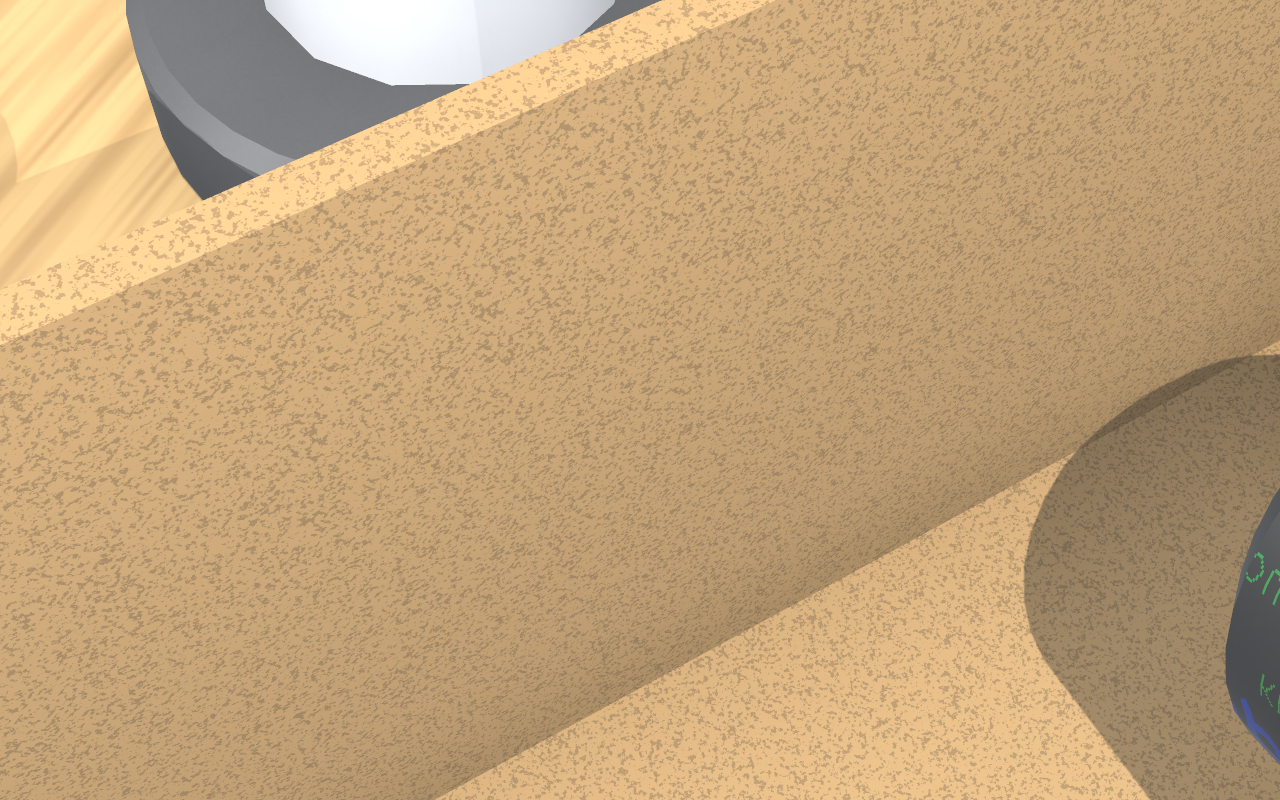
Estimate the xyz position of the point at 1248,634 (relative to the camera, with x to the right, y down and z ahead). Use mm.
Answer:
(77, 30, 252)

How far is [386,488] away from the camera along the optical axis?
0.272 meters

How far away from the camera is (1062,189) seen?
312mm

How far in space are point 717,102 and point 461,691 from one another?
0.417 feet

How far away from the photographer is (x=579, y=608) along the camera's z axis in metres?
0.332

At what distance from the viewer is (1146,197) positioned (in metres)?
0.329

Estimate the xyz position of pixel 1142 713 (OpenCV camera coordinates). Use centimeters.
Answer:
(9.3, 5.8, 36.6)

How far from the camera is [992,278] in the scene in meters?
0.322

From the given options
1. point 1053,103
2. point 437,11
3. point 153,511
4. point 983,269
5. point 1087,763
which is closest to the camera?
point 153,511

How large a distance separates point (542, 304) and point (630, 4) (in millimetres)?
180

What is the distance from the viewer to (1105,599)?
38.0cm

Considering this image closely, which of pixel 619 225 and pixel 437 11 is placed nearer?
pixel 619 225

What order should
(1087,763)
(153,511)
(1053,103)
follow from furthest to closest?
(1087,763), (1053,103), (153,511)

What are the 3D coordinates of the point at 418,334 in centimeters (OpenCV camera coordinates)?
(-2.8, -0.8, 24.9)

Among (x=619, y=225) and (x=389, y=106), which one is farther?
(x=389, y=106)

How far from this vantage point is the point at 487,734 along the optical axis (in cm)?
35.0

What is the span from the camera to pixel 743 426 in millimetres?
314

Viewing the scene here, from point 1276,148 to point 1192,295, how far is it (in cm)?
3.8

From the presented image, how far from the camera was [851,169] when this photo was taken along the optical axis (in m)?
0.274

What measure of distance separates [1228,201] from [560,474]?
13.4cm

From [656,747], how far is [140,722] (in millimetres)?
111

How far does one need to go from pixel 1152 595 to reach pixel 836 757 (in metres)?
0.070

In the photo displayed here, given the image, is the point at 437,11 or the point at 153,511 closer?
the point at 153,511
